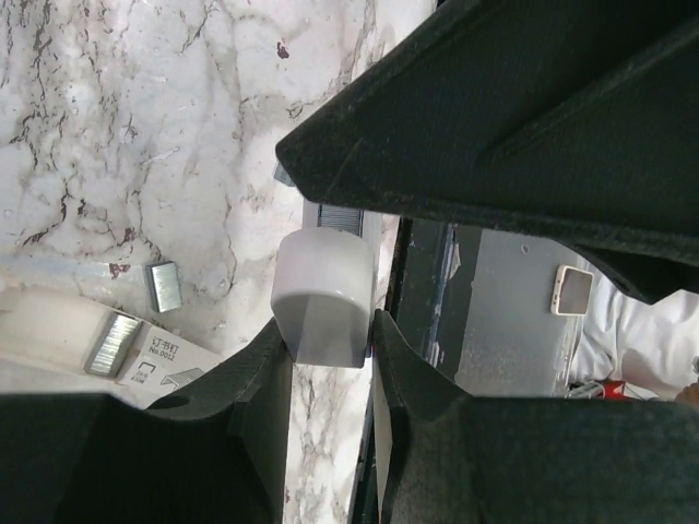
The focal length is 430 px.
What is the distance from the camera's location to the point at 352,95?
0.238 feet

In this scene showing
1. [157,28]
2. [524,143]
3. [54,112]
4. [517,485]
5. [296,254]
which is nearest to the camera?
[517,485]

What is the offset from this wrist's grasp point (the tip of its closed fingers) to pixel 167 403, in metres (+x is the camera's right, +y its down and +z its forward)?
(-0.025, 0.004, -0.077)

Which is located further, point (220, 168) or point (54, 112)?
point (220, 168)

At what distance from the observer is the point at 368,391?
0.356 meters

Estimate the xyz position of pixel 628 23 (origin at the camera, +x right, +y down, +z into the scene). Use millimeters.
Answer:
(41, -36, 63)

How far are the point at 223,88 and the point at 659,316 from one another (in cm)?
107.2

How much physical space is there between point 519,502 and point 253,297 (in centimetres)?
24.0

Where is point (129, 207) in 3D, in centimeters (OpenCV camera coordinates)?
(-10.5, -2.8, 20.0)

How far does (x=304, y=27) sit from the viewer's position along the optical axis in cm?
25.8

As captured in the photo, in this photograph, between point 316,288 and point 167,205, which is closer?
point 316,288

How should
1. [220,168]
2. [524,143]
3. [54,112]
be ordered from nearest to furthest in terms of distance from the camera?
1. [524,143]
2. [54,112]
3. [220,168]

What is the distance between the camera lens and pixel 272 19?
241 mm

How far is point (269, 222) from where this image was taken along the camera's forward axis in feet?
0.851

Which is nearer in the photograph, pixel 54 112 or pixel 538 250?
pixel 54 112

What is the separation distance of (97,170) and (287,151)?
152 millimetres

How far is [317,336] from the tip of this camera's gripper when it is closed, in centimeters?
4.5

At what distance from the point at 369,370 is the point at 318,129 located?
0.299 metres

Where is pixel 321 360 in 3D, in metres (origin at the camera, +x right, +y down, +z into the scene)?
(-0.009, 0.026, 0.118)

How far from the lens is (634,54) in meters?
0.064

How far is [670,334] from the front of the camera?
963 mm

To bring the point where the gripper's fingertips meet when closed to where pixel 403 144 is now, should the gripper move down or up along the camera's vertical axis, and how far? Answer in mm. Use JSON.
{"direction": "up", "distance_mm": 40}

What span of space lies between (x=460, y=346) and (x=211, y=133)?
342mm

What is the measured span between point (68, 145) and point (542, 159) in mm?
189

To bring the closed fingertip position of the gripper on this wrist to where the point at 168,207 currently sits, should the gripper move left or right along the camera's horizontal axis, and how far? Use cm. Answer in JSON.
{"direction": "left", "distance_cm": 8.5}

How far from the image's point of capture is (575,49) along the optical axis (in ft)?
0.214

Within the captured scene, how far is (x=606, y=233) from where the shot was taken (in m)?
0.067
